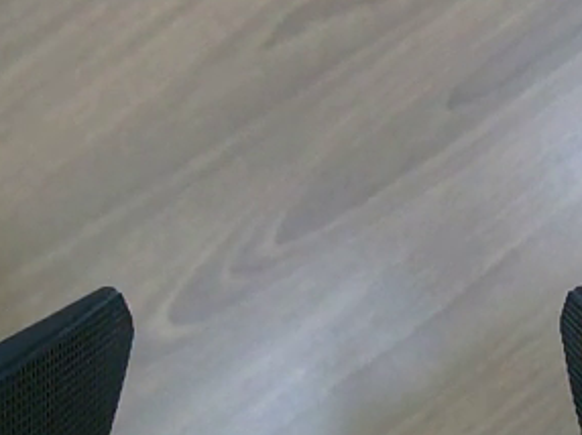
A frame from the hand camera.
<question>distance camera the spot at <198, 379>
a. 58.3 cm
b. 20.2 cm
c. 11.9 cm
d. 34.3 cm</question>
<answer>d. 34.3 cm</answer>
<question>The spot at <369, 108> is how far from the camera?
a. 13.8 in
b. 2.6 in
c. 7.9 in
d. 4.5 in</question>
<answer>a. 13.8 in</answer>
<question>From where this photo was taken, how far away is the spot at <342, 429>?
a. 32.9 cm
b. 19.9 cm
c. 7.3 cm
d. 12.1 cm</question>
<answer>a. 32.9 cm</answer>
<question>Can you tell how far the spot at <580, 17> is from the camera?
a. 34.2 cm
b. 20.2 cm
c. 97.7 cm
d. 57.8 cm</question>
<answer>a. 34.2 cm</answer>
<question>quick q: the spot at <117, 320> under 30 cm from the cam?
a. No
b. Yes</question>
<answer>b. Yes</answer>
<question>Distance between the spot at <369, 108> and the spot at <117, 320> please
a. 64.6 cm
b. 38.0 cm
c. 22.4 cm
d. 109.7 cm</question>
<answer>c. 22.4 cm</answer>
